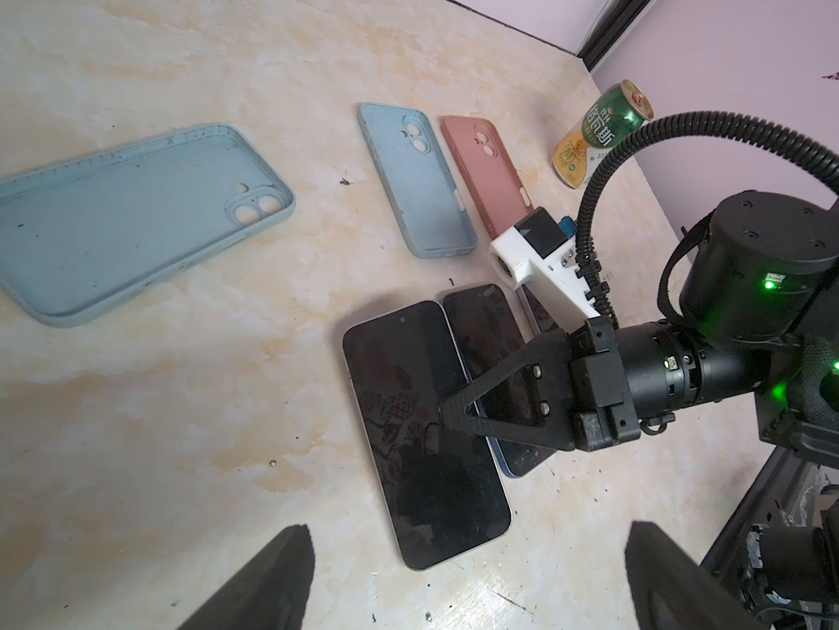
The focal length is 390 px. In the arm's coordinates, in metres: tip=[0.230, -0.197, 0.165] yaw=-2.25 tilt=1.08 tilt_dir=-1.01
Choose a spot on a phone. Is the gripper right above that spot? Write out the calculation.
Phone: pixel (436, 465)
Where the gripper would land: (319, 558)
Offset right in the picture ≈ 0.065 m
Offset up in the picture ≈ 0.052 m
Picture right, in the arm's axes = (cos(yaw), sin(yaw)) = (cos(-2.25), sin(-2.25)) = (-0.628, -0.778)
Picture up, in the arm's axes = (-sin(yaw), cos(yaw)) = (0.778, -0.628)
Move = offset right × picture right + offset up × picture up = 0.065 × (-0.628, -0.778) + 0.052 × (0.778, -0.628) = (0.000, -0.083) m
Target = tip + move = (0.230, -0.197) + (0.000, -0.083) = (0.230, -0.280) m
Distance to move = √(0.000² + (-0.083)²) = 0.083 m
Lined up (within 0.02 m)? 0.083 ≥ 0.02, so no
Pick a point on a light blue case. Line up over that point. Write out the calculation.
Light blue case: pixel (422, 190)
Where the gripper would land: (319, 558)
Offset right in the picture ≈ 0.038 m
Offset up in the picture ≈ 0.279 m
Picture right, in the arm's axes = (cos(yaw), sin(yaw)) = (cos(-2.25), sin(-2.25)) = (-0.628, -0.778)
Picture up, in the arm's axes = (-sin(yaw), cos(yaw)) = (0.778, -0.628)
Move = offset right × picture right + offset up × picture up = 0.038 × (-0.628, -0.778) + 0.279 × (0.778, -0.628) = (0.193, -0.205) m
Target = tip + move = (0.230, -0.197) + (0.193, -0.205) = (0.423, -0.402) m
Distance to move = √(0.193² + (-0.205)²) = 0.282 m
Lined up before moving (within 0.02 m)? 0.282 ≥ 0.02, so no
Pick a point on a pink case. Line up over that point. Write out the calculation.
Pink case: pixel (475, 144)
Where the gripper would land: (319, 558)
Offset right in the picture ≈ 0.095 m
Offset up in the picture ≈ 0.375 m
Picture right, in the arm's axes = (cos(yaw), sin(yaw)) = (cos(-2.25), sin(-2.25)) = (-0.628, -0.778)
Picture up, in the arm's axes = (-sin(yaw), cos(yaw)) = (0.778, -0.628)
Move = offset right × picture right + offset up × picture up = 0.095 × (-0.628, -0.778) + 0.375 × (0.778, -0.628) = (0.232, -0.309) m
Target = tip + move = (0.230, -0.197) + (0.232, -0.309) = (0.462, -0.506) m
Distance to move = √(0.232² + (-0.309)²) = 0.386 m
Lined up before moving (within 0.02 m)? 0.386 ≥ 0.02, so no
